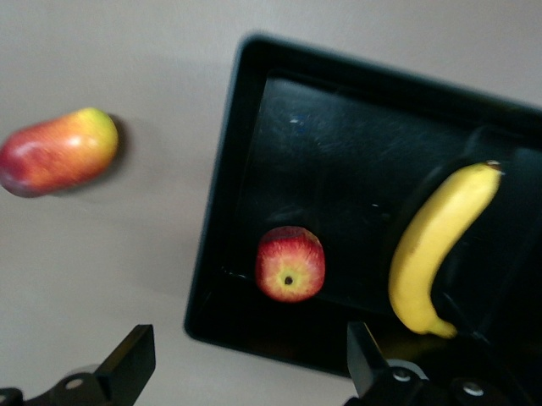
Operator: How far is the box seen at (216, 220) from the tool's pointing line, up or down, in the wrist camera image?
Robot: 0.042 m up.
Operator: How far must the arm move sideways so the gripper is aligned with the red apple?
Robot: 0.024 m to the right.
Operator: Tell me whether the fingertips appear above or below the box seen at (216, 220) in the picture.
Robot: Below.
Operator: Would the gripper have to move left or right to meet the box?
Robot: Left.
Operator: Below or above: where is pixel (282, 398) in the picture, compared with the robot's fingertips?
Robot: Below.
